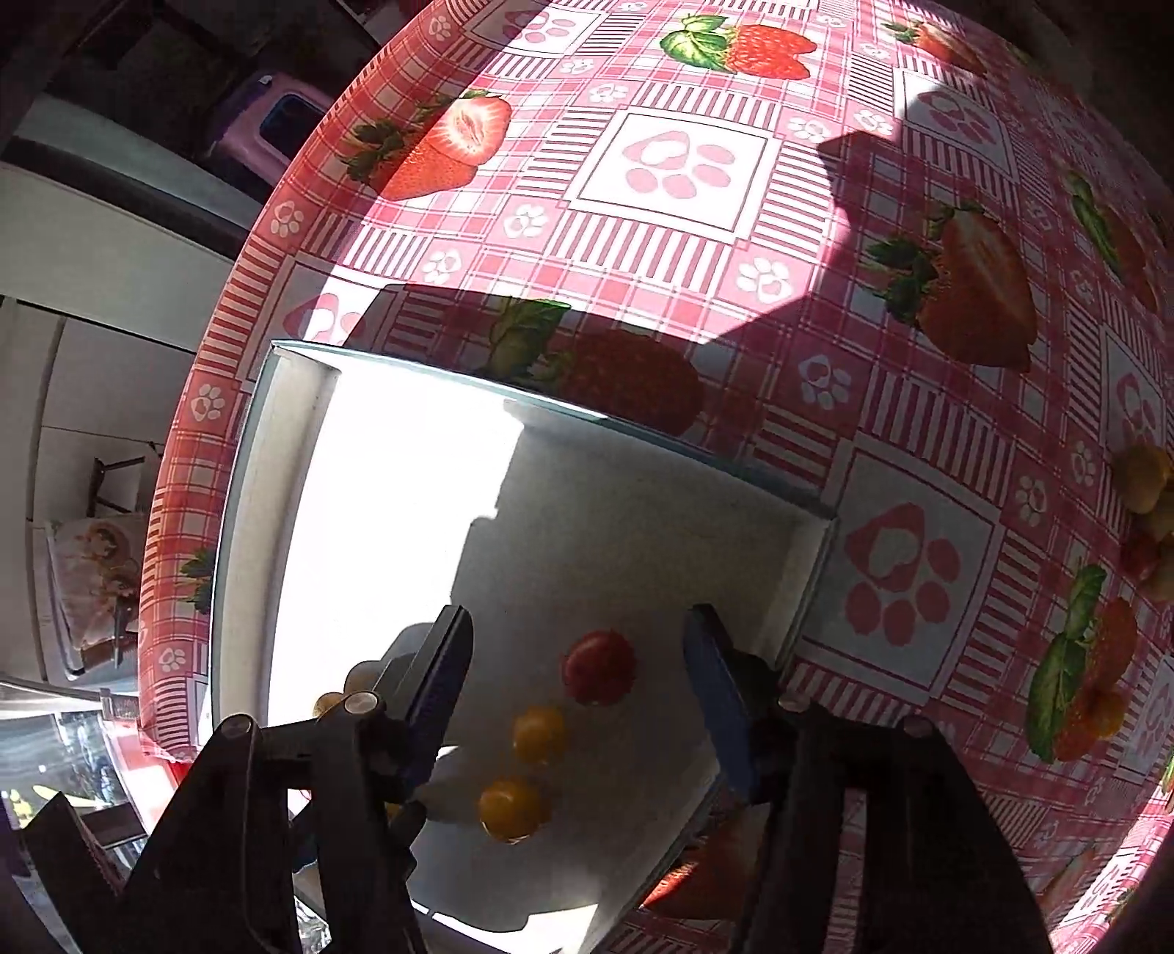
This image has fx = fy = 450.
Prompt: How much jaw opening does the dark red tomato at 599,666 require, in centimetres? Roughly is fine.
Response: approx. 2 cm

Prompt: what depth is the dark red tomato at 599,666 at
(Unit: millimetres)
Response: approx. 124 mm

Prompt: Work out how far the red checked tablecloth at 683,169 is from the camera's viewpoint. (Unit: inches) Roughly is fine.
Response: approx. 6 in

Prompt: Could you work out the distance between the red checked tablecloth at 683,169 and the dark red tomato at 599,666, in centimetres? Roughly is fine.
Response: approx. 18 cm

